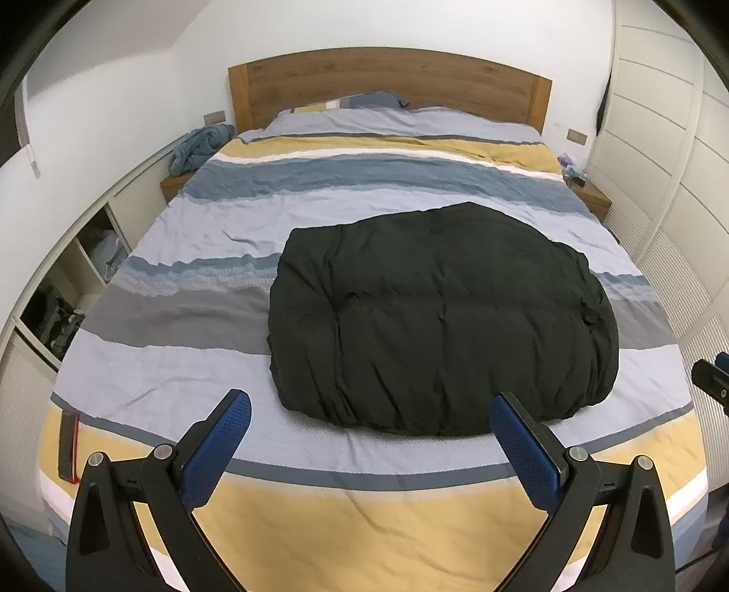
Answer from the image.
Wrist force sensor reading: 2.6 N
> I'd like the distance from the camera to the bedding near x=318, y=191. In millimeters, please. Tell me briefly.
716 millimeters or so.
> Give me the difference in range between the spot at pixel x=361, y=147 and the spot at pixel x=362, y=230, the first being farther. In millimeters, please. Tell me briefly.
Something like 644 millimeters.
> How far off is the spot at pixel x=209, y=135 from the bedding near x=318, y=191 in millimeters? Tell me briefly.
About 1054 millimeters.
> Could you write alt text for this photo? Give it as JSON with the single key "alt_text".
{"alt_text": "An open robot gripper with blue pads above a striped bed, with a dark puffy item lying in the middle."}
> In terms of depth, which comes first from the camera: the spot at pixel x=482, y=231 or the spot at pixel x=209, y=135? Tell me briefly.
The spot at pixel x=482, y=231 is nearer the lens.
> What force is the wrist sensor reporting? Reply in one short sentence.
The wrist sensor is reporting a force of 2.6 N.
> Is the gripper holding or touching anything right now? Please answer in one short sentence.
The gripper doesn't appear to be holding anything; its fingers are open.
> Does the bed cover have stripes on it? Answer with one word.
Yes
